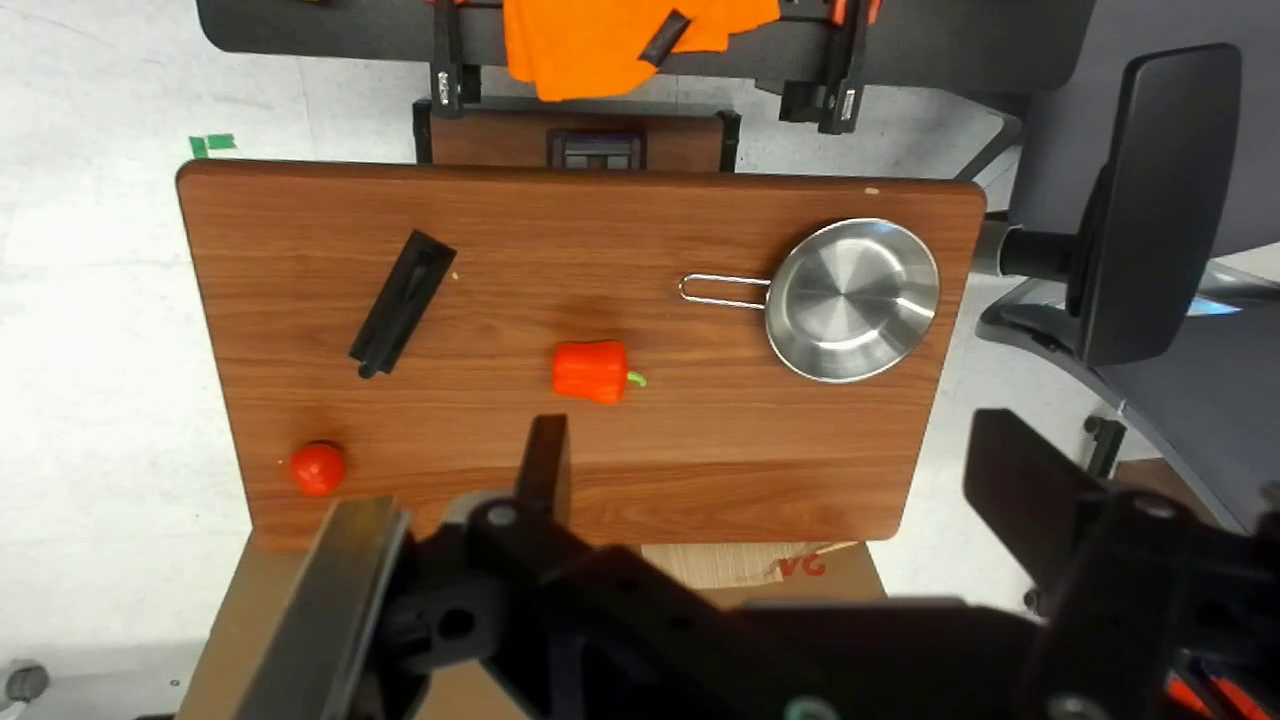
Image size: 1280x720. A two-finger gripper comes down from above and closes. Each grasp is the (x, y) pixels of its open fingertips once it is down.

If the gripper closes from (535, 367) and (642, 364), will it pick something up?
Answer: Yes

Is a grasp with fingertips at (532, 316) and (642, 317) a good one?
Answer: No

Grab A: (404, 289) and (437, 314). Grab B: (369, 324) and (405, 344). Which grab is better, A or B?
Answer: B

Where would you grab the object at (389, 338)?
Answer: [[365, 324], [404, 353]]

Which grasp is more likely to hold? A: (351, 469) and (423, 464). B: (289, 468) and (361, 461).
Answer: B

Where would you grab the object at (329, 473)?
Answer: [[287, 441], [360, 471]]

